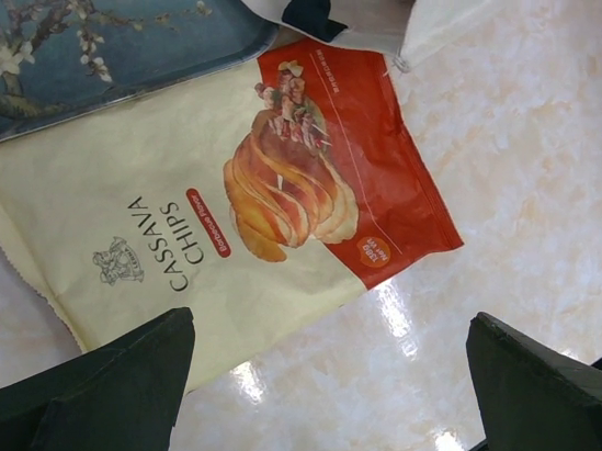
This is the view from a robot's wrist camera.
How far laterally do the gripper fingers have to travel to be aligned with the cassava chips bag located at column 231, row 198?
left 6 centimetres
In this picture, how far from the camera is the cassava chips bag?
32 centimetres
